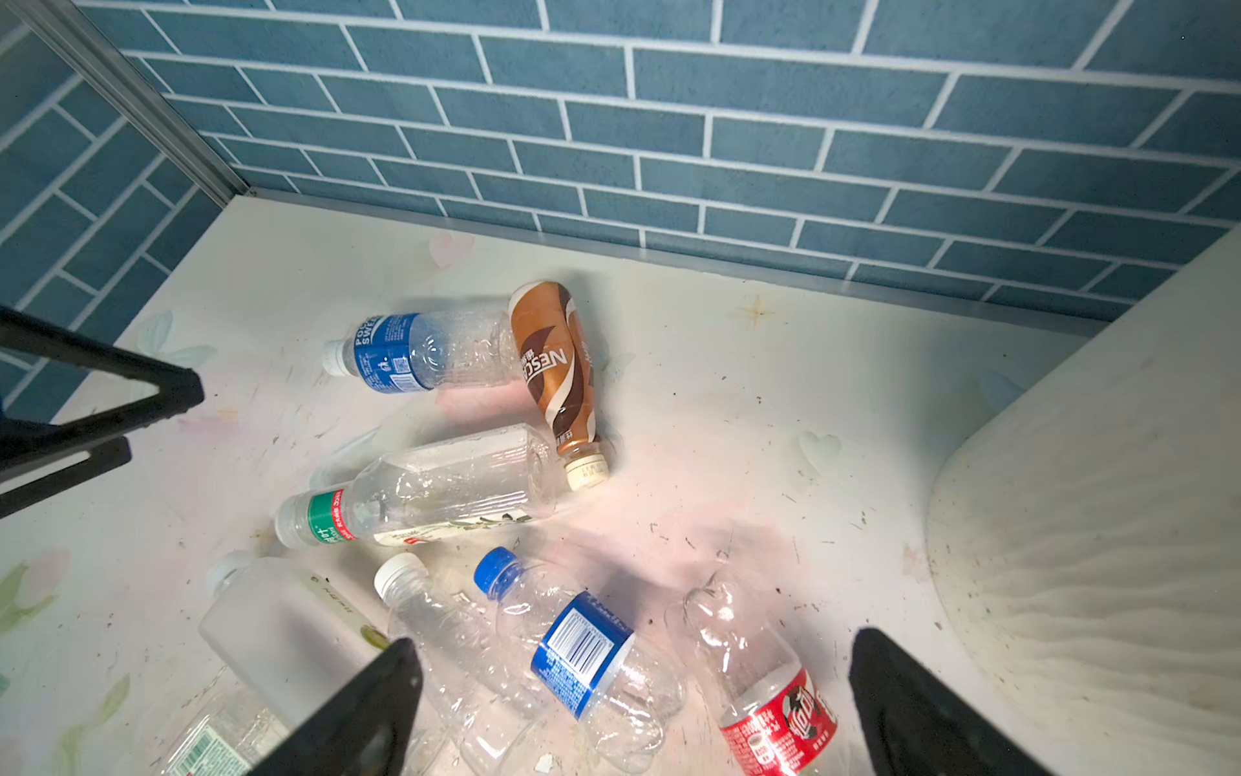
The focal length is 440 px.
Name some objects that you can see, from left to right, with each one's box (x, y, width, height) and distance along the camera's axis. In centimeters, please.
1. clear plastic bottle: [157, 689, 132, 87]; 30.3 cm
2. clear plastic bottle: [198, 551, 247, 222]; 28.7 cm
3. clear plastic bottle: [275, 424, 290, 124]; 30.2 cm
4. clear plastic bottle: [323, 307, 199, 86]; 36.0 cm
5. clear plastic bottle: [374, 553, 175, 223]; 30.5 cm
6. clear plastic bottle: [474, 548, 210, 225]; 25.9 cm
7. brown Nescafe bottle: [509, 281, 100, 210]; 34.7 cm
8. clear plastic bottle: [665, 569, 184, 207]; 24.0 cm

